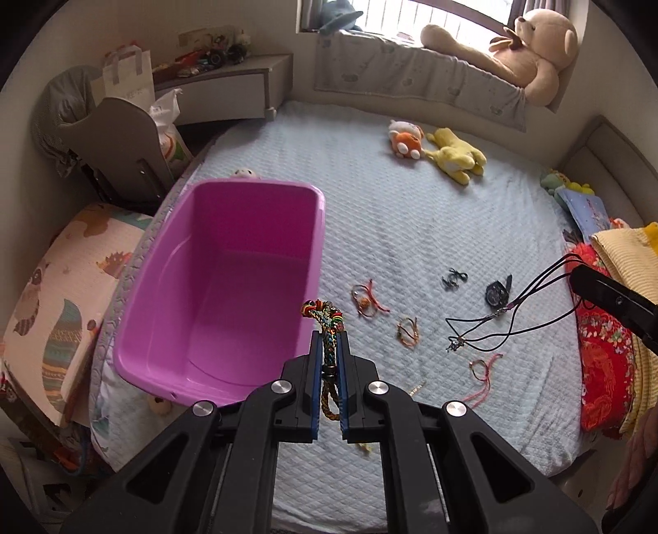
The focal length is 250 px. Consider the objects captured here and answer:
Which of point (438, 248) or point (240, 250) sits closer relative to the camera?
point (240, 250)

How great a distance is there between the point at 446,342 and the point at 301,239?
0.367 m

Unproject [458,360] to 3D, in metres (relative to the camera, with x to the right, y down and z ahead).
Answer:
(0.268, 0.178, 0.453)

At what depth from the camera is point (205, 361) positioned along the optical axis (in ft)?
1.342

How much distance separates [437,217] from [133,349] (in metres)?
0.758

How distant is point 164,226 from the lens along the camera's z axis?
335 mm

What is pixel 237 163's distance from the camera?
0.712 meters

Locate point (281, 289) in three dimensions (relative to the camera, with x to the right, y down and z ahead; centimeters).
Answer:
(-9.7, 3.0, 50.4)

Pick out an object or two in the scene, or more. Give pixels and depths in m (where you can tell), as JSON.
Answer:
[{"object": "black cord necklace", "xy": [510, 315]}, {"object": "braided bracelet", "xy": [325, 318]}, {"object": "quilted blue bedspread", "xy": [411, 230], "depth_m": 0.624}, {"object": "overexposed window", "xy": [432, 16]}, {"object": "purple bin", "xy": [222, 287], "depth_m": 0.491}]

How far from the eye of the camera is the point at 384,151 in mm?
827

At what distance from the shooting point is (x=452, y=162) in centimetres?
75.1

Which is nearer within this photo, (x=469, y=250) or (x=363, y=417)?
(x=363, y=417)

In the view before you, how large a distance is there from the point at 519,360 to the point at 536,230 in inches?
22.79

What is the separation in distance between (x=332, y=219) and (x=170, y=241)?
15.23 inches

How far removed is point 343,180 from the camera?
70.9 cm

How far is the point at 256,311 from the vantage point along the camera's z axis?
0.474m

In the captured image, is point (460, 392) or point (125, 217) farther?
point (125, 217)

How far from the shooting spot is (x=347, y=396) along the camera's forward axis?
3.06 inches
